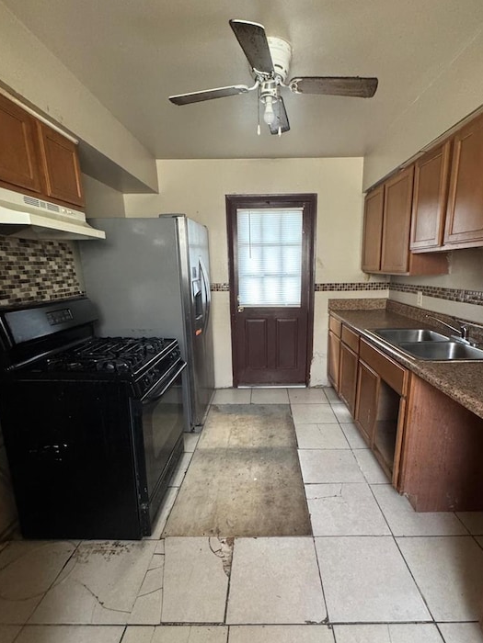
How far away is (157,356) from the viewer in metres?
1.92

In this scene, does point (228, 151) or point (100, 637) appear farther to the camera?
point (228, 151)

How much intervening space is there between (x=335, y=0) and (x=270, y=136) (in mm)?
1357

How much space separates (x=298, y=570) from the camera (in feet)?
4.49

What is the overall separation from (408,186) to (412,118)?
0.42 metres

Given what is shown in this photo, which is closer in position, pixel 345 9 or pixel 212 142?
pixel 345 9

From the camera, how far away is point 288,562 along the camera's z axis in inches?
55.6

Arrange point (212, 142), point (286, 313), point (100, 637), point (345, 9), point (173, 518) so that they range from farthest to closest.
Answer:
point (286, 313), point (212, 142), point (173, 518), point (345, 9), point (100, 637)

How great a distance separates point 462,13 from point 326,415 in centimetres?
267

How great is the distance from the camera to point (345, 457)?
7.18 feet

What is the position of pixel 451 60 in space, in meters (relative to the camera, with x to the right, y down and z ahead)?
(1.13, -1.39, 1.71)

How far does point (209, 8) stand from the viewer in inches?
58.3

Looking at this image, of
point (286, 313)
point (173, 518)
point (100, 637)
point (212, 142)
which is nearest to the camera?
point (100, 637)

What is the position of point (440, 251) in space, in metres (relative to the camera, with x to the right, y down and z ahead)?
(1.32, -0.45, 2.01)

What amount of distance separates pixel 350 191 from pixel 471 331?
2.00 meters

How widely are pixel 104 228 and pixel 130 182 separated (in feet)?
2.52

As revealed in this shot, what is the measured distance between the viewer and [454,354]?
77.1 inches

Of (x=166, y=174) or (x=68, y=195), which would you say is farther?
(x=166, y=174)

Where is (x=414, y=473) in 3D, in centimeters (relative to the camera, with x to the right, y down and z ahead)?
(99, 87, 165)

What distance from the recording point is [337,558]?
4.63 feet

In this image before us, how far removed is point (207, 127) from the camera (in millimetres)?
2599

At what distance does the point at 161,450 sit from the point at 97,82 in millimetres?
2211

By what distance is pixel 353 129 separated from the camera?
258cm
